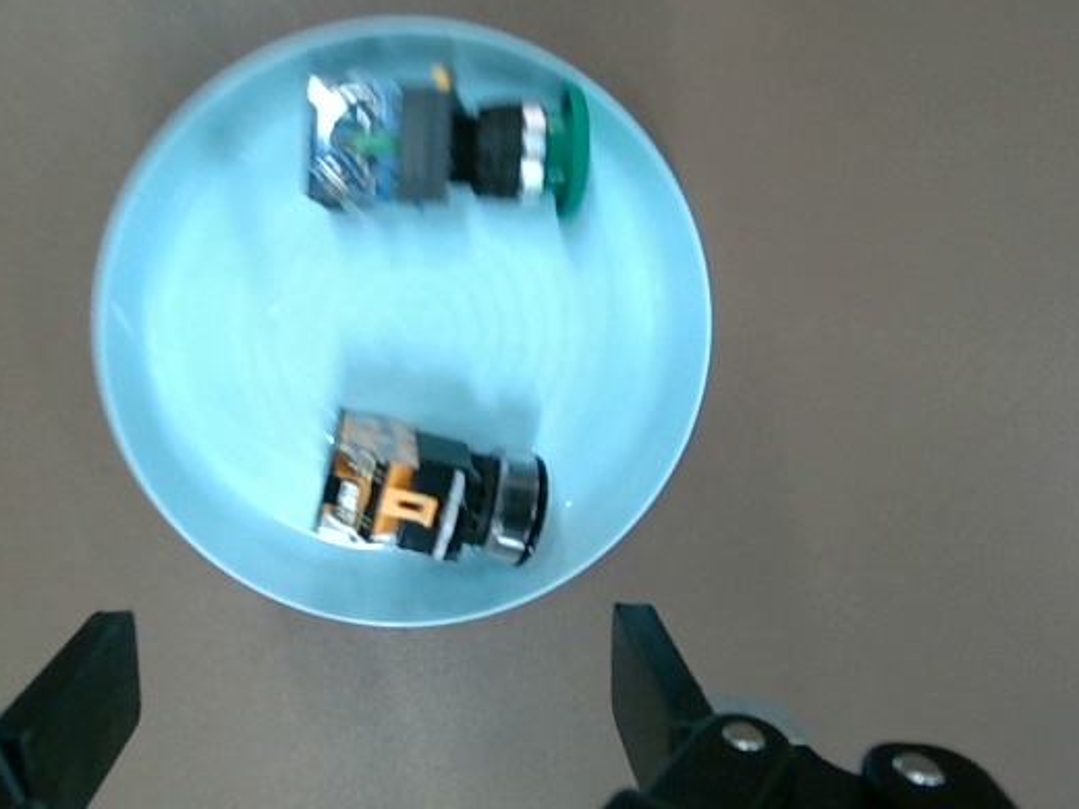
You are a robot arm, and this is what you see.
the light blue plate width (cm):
18.4
